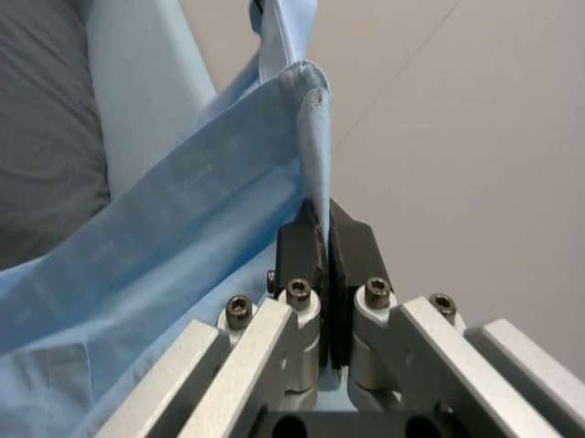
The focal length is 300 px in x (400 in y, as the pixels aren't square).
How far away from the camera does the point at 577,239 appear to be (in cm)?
47.7

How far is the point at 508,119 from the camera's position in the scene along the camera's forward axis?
1.827 feet

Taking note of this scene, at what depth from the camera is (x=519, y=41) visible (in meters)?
0.573

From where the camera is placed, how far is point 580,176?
49.1cm

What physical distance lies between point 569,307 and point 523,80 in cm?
31.5

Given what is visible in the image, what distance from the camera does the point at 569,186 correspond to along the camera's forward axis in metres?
0.495

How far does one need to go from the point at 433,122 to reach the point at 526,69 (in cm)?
17.0

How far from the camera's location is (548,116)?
1.730ft

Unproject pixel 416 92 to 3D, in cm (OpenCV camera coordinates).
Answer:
(28.1, -21.2, 65.4)

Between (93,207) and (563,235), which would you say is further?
(93,207)

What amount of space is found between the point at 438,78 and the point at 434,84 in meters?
0.011

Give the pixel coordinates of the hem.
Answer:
(306, 154)

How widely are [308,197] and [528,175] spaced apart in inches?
22.73

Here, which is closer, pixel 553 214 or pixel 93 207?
pixel 553 214

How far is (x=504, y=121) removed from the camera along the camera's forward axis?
1.838 feet

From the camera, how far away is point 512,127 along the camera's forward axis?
552mm

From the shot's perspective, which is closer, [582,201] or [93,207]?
[582,201]

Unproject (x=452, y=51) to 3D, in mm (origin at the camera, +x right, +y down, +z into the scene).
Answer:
(351, -272, 632)
